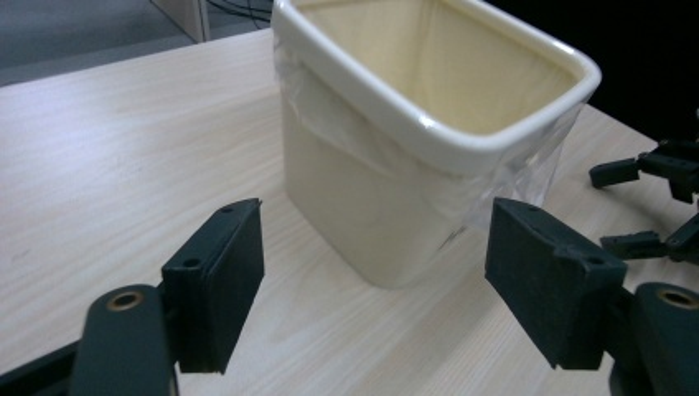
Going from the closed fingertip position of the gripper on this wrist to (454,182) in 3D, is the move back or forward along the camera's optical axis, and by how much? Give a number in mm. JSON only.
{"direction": "forward", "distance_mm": 48}

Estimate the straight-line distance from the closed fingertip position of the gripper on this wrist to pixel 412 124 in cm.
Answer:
5.7

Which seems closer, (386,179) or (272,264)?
(386,179)

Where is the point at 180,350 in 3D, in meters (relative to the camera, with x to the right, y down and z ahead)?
(-0.033, 0.030, 0.070)

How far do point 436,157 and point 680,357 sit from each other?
4.33 inches

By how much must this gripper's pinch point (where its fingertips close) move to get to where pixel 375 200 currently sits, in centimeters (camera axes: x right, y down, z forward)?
(0.5, -0.5, 9.3)

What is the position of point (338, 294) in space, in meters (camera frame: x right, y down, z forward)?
(-0.006, 0.069, 0.253)

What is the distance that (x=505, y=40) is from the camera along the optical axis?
25.2 centimetres

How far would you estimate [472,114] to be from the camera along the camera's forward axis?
298 millimetres

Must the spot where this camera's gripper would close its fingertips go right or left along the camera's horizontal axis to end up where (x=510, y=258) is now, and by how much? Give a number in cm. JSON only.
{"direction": "right", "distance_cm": 3.0}

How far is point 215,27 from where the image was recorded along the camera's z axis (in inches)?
67.78

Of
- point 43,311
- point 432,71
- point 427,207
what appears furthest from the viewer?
point 432,71

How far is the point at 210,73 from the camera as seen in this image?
404mm

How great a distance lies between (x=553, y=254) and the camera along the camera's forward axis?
0.073m

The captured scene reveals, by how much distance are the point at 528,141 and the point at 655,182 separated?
344 mm

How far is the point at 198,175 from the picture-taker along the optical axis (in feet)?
0.999

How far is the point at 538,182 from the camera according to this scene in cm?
22.2

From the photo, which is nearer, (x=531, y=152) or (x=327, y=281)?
(x=531, y=152)

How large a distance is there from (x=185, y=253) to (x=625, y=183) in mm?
461

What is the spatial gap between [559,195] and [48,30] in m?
2.039

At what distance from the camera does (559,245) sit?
2.90 inches

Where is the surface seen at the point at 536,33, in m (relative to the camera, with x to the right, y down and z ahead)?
(0.126, -0.109, 0.237)

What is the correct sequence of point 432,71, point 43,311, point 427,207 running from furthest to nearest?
1. point 432,71
2. point 43,311
3. point 427,207

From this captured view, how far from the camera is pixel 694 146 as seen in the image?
0.322 metres

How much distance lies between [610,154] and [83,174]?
54.3cm

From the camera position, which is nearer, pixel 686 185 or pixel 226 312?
pixel 226 312

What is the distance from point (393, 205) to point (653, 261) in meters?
0.281
